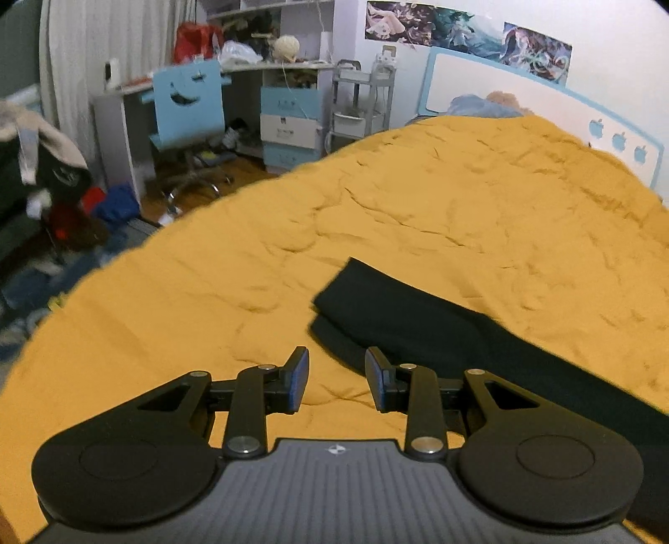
The camera sees the pants at (376, 310) at a depth of 36.9 centimetres.
The distance separating the blue chair at (188, 109) and the point at (326, 382) is roughly 145.3 centimetres.
The straight-line distance between the white trolley at (360, 105) and the point at (187, 229) is 153.3 centimetres.
